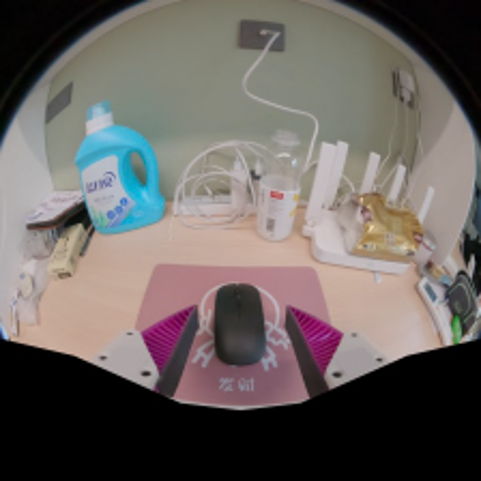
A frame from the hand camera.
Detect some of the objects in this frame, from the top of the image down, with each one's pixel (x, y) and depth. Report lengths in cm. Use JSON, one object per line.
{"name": "white cable", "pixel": [243, 149], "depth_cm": 34.9}
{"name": "white power adapter", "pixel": [239, 177], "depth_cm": 33.2}
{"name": "clear plastic bottle", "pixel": [280, 181], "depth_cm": 26.2}
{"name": "blue detergent bottle", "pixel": [114, 202], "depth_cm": 29.8}
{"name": "white power strip", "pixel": [202, 205], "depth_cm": 37.3}
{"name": "white wifi router", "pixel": [321, 224], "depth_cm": 32.2}
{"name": "gold snack bag", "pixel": [389, 232], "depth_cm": 24.1}
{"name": "black computer mouse", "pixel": [239, 316], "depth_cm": 18.9}
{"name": "pink mouse pad", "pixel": [278, 381], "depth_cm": 16.2}

